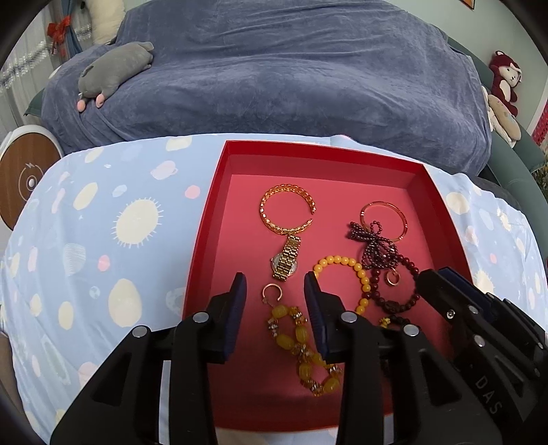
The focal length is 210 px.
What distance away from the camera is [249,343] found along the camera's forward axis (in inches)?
5.69

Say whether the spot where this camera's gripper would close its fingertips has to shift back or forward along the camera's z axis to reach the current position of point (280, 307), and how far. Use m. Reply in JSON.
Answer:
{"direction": "forward", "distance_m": 0.026}

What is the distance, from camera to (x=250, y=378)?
0.129 m

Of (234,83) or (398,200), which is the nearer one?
(398,200)

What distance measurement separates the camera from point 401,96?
608mm

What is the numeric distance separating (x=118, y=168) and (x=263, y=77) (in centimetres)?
54.8

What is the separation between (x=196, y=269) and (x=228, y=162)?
126mm

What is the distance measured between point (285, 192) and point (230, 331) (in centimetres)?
17.4

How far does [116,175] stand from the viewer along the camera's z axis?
9.59 inches

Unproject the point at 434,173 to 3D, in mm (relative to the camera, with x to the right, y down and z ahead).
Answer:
(277, -85, 280)

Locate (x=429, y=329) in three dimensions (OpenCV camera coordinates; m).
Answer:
(0.154, 0.106, 0.147)

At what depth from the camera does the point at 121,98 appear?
55.1 centimetres

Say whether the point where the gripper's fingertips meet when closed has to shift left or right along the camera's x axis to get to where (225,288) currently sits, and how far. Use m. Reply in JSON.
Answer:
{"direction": "left", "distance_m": 0.041}

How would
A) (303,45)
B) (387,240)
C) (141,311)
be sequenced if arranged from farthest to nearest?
1. (303,45)
2. (387,240)
3. (141,311)

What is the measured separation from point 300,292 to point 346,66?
94.5 cm

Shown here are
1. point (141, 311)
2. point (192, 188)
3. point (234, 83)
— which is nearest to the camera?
point (141, 311)

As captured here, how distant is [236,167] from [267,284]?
134mm

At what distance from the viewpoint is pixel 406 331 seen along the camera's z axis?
62 millimetres

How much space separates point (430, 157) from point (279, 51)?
805 mm

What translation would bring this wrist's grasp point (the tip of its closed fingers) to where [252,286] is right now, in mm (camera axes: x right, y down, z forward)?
(-18, 19, 41)

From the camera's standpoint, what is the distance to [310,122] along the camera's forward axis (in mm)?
638

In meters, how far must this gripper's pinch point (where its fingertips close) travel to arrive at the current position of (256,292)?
0.047

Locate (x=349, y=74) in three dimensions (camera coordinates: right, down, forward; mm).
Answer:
(296, -588, 645)

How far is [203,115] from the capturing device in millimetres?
611

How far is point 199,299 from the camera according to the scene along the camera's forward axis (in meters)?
0.138

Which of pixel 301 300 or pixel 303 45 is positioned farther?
pixel 303 45

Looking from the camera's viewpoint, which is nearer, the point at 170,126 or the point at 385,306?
the point at 385,306
